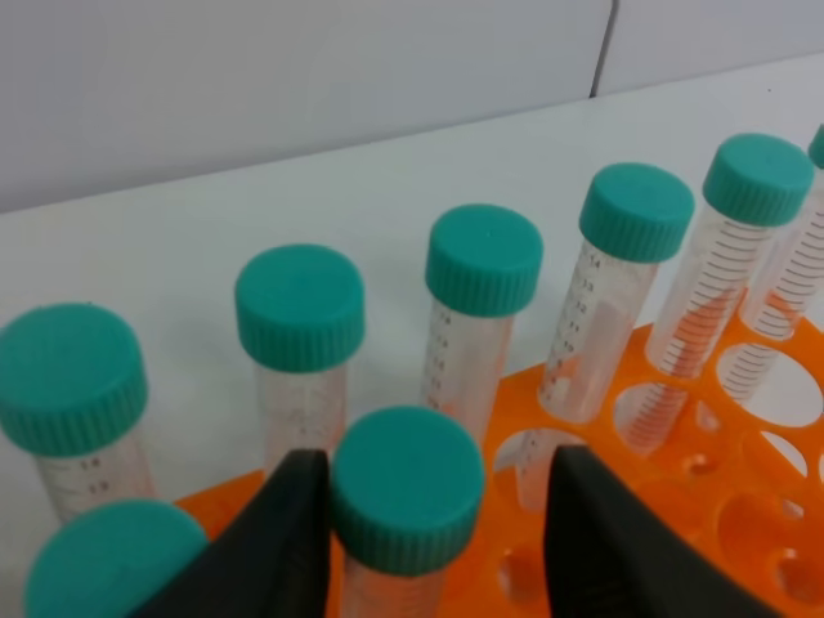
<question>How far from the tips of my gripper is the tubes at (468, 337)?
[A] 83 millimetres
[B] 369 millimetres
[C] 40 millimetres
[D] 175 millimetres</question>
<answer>C</answer>
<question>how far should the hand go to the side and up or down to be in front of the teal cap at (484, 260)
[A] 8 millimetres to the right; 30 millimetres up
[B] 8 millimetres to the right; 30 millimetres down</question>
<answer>A</answer>
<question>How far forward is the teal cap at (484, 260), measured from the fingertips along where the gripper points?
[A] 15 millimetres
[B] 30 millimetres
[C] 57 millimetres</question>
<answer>B</answer>
